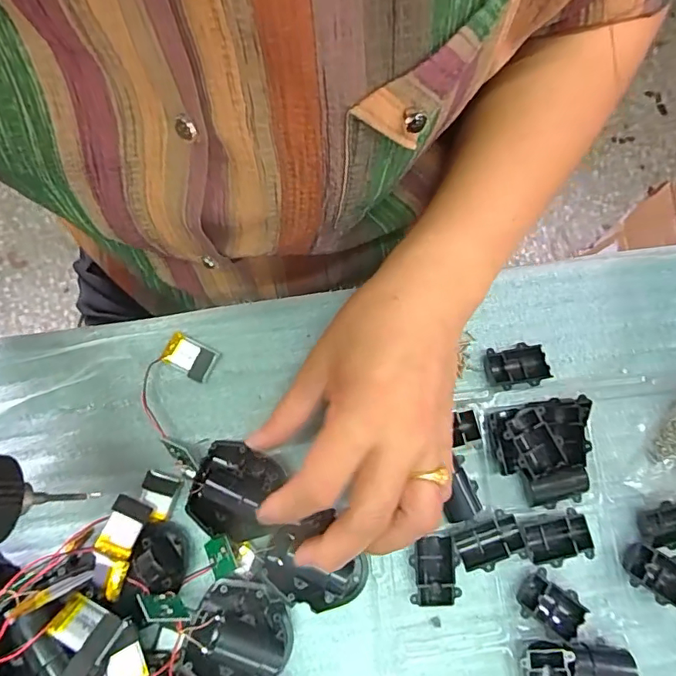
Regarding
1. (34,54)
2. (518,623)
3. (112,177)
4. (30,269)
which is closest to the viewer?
(34,54)

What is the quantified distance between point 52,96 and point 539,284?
0.292m

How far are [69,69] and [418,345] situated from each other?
0.179 m

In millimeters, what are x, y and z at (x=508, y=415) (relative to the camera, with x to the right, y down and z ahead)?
(105, 48, 305)

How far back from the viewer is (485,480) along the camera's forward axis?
0.992 ft

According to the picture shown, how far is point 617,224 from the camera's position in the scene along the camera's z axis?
1121 mm

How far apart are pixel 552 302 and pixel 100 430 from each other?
305 mm

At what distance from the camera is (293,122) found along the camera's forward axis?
20.0 cm

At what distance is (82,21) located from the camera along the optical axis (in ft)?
0.549

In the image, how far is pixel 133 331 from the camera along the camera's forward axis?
321 millimetres

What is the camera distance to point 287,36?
0.562 ft

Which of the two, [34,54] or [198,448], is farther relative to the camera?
[198,448]

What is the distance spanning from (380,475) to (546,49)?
23.8 centimetres

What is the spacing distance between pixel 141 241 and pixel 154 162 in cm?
5.7

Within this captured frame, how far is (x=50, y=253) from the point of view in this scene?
3.572 feet

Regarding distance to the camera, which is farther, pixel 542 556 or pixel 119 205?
pixel 542 556

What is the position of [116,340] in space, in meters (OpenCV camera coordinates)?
(-0.143, 0.002, 0.321)

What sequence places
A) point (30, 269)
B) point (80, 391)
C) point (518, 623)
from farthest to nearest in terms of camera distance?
point (30, 269) → point (80, 391) → point (518, 623)

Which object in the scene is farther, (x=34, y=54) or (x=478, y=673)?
(x=478, y=673)

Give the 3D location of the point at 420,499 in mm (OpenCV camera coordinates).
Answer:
(38, 74, 227)

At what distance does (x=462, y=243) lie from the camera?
24.5 cm

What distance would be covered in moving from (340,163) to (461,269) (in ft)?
0.259

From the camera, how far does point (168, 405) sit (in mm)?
314
